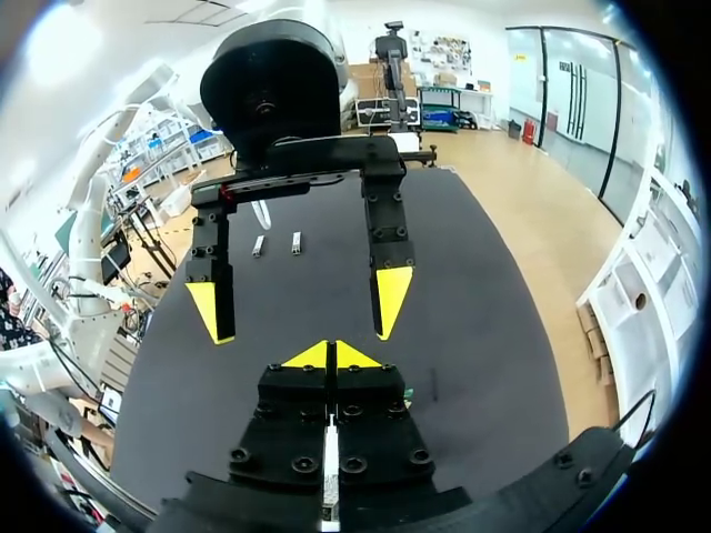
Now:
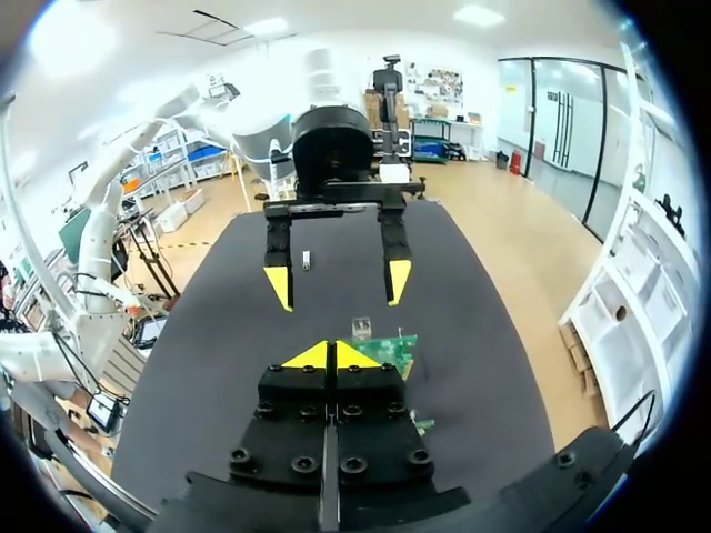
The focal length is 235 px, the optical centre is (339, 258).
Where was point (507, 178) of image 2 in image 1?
[520, 148]
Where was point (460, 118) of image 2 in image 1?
[469, 86]
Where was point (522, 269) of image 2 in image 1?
[539, 243]
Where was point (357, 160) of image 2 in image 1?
[311, 97]
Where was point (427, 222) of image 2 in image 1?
[439, 192]
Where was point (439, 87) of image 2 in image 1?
[446, 54]
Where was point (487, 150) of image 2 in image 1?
[498, 118]
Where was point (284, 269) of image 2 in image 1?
[210, 285]
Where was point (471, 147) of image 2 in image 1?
[482, 115]
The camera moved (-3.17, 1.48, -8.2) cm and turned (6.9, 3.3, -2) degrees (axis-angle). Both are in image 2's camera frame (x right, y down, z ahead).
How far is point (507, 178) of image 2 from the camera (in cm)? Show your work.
Same point in image 1: (520, 148)
Lens distortion: too large to triangulate
Estimated depth ≈ 290.7 cm
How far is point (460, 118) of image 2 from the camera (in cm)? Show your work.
Same point in image 1: (469, 86)
Lens distortion: too large to triangulate
Estimated depth ≈ 338.6 cm
